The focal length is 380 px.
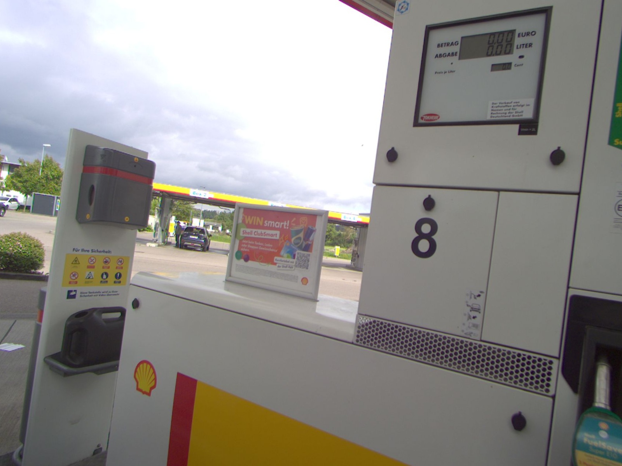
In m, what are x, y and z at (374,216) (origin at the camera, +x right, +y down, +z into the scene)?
(5.12, -1.22, 30.45)

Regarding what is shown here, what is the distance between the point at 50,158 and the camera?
50125mm

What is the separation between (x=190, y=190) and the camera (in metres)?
23.9

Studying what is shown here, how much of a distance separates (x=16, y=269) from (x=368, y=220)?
67.0 ft

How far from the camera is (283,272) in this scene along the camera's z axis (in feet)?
62.4

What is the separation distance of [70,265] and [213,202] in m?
15.0

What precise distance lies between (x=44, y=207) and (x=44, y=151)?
298 inches

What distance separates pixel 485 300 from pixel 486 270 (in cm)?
883

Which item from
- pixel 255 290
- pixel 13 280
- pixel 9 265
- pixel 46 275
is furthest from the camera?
pixel 255 290

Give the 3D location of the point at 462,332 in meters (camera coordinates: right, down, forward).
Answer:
(3.57, 2.27, 8.88)

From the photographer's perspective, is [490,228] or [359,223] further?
[359,223]

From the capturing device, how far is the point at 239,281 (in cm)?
1406

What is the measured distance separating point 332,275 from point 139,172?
20436 millimetres

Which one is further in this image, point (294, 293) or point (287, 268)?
point (287, 268)

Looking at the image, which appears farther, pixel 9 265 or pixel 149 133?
pixel 9 265

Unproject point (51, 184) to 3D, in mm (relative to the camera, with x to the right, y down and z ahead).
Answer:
(-32980, -5876, 50280)

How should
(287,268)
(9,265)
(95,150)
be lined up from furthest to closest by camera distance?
1. (287,268)
2. (9,265)
3. (95,150)

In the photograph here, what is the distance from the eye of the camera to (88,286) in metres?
8.27

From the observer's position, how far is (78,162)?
1800 millimetres

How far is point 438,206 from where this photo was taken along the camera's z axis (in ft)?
103

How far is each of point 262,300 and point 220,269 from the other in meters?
8.13

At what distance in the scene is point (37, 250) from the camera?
8.44 m

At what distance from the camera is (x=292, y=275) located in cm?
1802
